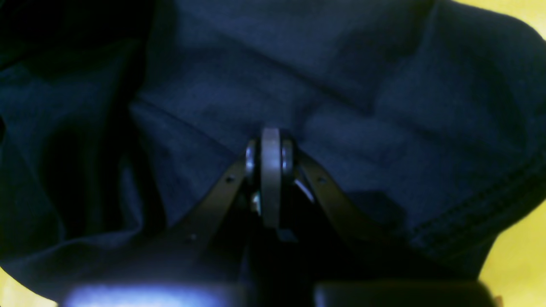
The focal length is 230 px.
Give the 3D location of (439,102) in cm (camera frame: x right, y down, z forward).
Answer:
(7.9, -2.5, 11.1)

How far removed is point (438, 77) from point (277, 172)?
0.304 feet

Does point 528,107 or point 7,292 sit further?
point 7,292

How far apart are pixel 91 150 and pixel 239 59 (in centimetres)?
9.5

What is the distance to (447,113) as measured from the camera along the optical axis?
0.110 meters

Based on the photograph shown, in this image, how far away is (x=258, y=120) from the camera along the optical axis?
12.6cm

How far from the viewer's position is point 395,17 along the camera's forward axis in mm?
117

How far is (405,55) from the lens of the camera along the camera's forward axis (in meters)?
0.117

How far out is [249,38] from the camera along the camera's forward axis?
0.130 meters

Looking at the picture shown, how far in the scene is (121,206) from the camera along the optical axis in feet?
0.417

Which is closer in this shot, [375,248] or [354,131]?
[375,248]

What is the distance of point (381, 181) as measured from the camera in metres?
0.112

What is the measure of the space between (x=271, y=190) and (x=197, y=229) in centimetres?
3.7

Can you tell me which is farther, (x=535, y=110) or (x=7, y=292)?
(x=7, y=292)

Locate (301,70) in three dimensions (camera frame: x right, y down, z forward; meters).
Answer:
(0.015, -0.044, 0.125)

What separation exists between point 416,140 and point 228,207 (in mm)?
96

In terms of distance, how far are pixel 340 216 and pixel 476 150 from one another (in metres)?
0.087

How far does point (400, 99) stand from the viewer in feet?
0.379

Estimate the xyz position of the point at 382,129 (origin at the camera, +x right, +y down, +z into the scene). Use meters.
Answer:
(0.054, -0.012, 0.116)

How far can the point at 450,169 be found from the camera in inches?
4.26

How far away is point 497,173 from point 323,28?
10.7 centimetres

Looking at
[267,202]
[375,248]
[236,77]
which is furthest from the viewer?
[236,77]

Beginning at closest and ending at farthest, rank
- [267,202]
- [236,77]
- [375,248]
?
[375,248]
[267,202]
[236,77]
